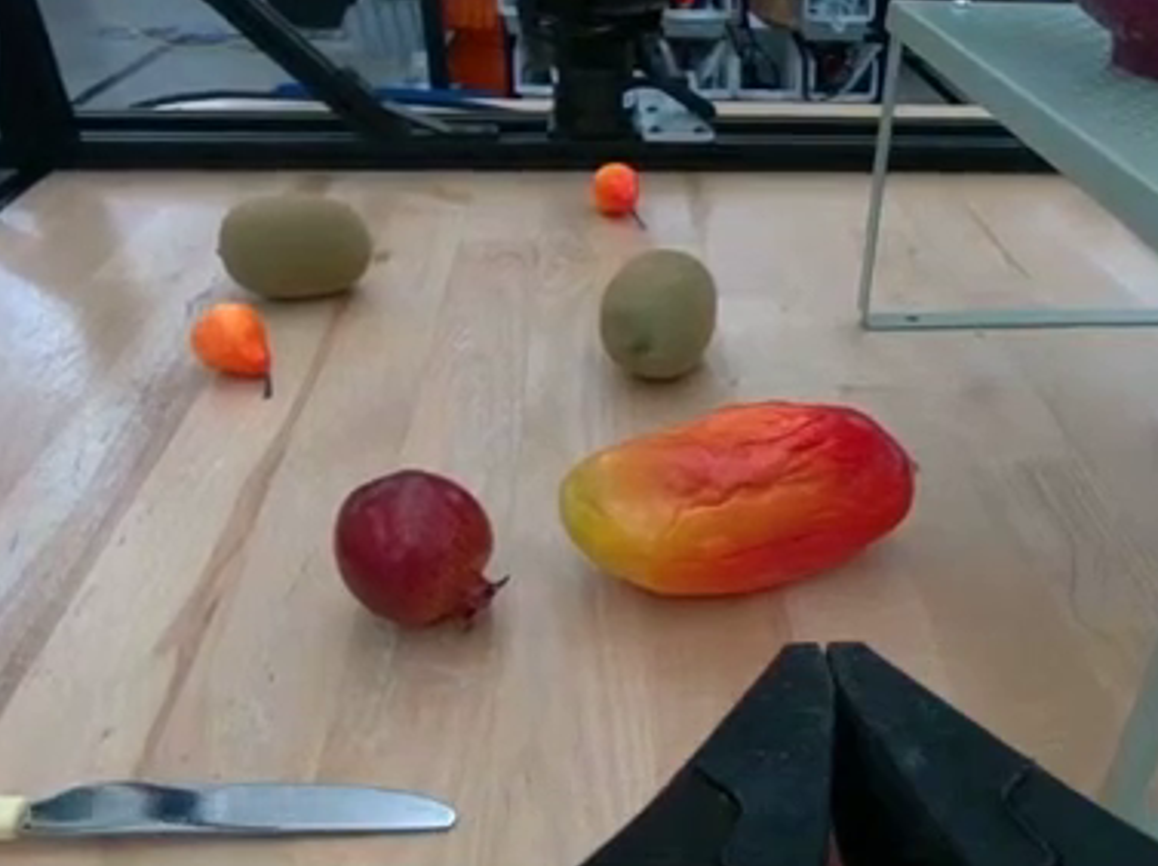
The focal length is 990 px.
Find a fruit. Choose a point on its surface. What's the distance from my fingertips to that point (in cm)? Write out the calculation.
Where the fingertips would meet: pixel (821, 677), depth ≈ 10.9 cm
Fruit: pixel (729, 505), depth ≈ 31.8 cm
Forward = object depth - fingertip depth = 31.8 - 10.9 = 20.9 cm
Right of the fingertips ≈ -0.9 cm
Down from the fingertips ≈ -2.0 cm
Distance = √(forward² + right² + down²) = √(20.9² + (-0.9)² + (-2.0)²) = 21.0 cm
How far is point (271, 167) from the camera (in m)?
0.68
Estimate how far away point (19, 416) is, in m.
0.42
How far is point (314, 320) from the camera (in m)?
0.50
